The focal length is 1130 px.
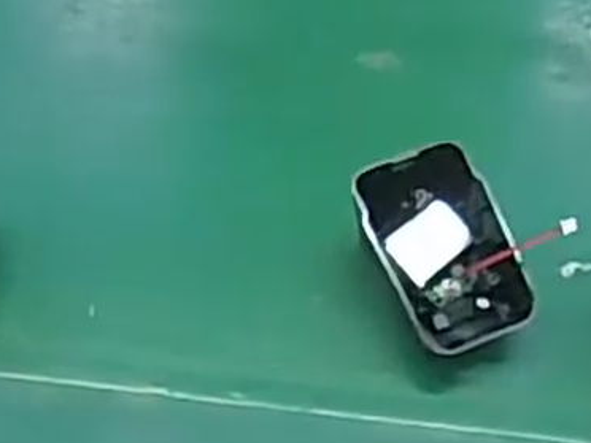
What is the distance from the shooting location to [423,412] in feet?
1.251

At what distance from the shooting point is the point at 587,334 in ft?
1.312

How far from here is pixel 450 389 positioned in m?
0.391

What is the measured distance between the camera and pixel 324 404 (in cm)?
38.0

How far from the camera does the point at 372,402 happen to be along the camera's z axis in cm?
38.4

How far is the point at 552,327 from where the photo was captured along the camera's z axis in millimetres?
401

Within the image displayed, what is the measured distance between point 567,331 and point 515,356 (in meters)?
0.021

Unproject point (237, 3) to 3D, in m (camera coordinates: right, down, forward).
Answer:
(-0.026, -0.097, 0.508)

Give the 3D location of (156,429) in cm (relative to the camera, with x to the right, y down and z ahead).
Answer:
(-4.6, 6.9, 36.8)

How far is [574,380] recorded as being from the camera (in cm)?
39.3

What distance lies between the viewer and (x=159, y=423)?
36.9 centimetres

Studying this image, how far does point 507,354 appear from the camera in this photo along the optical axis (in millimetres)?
397

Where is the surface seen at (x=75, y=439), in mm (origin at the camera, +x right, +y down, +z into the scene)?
(-72, 72, 366)
